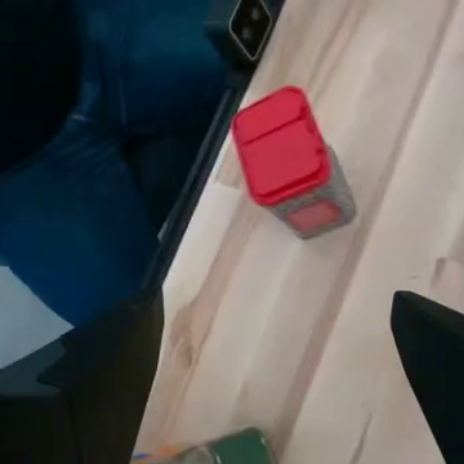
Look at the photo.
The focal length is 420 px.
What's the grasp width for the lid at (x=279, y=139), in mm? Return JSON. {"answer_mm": 46}
